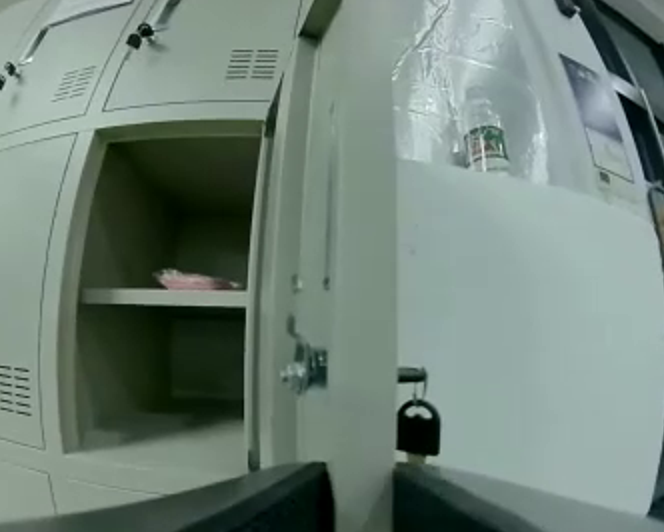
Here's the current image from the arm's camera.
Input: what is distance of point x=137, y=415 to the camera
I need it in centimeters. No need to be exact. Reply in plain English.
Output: Point x=137, y=415 appears at a camera distance of 44 cm.
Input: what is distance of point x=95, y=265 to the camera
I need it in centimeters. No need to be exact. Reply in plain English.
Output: Point x=95, y=265 appears at a camera distance of 37 cm.
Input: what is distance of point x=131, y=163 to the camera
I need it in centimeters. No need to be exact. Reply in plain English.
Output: Point x=131, y=163 appears at a camera distance of 43 cm.
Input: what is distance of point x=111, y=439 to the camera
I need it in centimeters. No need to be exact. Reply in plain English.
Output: Point x=111, y=439 appears at a camera distance of 32 cm.
